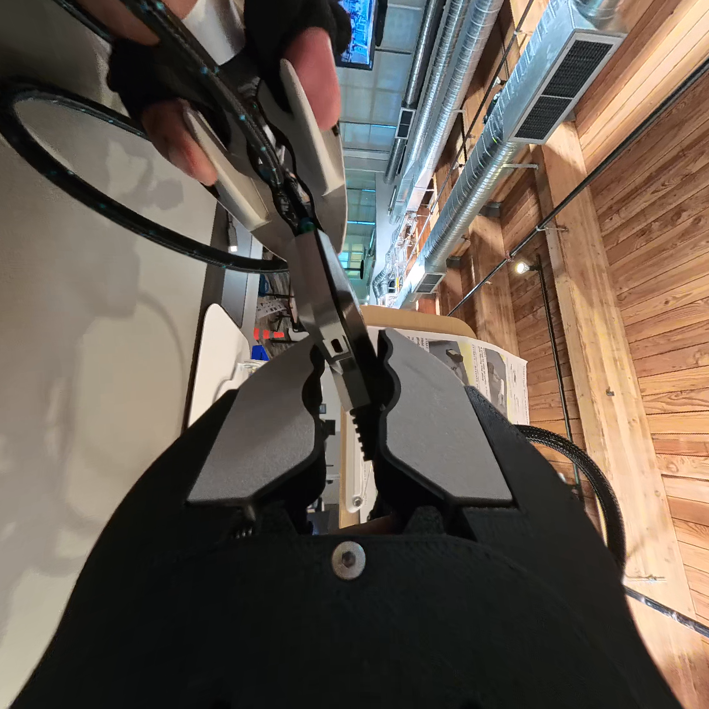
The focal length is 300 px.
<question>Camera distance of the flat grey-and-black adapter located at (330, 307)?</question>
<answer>9.9 centimetres</answer>
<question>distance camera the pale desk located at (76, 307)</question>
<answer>14.5 centimetres</answer>
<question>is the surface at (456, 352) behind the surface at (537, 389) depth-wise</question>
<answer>no</answer>
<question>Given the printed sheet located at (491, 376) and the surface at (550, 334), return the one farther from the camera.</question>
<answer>the surface at (550, 334)</answer>
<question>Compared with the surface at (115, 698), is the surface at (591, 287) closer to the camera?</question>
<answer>no</answer>
